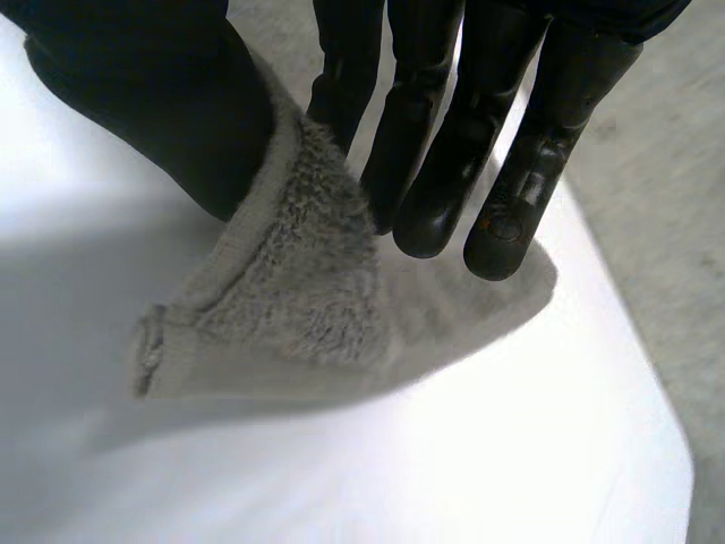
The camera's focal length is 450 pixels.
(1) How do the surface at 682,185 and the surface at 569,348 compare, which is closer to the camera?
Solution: That would be the surface at 569,348.
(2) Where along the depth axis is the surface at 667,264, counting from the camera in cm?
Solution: Maybe 55.9 cm.
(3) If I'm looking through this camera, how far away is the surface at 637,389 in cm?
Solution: It's roughly 52.8 cm from the lens.
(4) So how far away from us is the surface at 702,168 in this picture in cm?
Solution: 51.9 cm.
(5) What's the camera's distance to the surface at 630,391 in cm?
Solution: Somewhere near 51.1 cm.
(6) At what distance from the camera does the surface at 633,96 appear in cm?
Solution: About 54.8 cm from the camera.
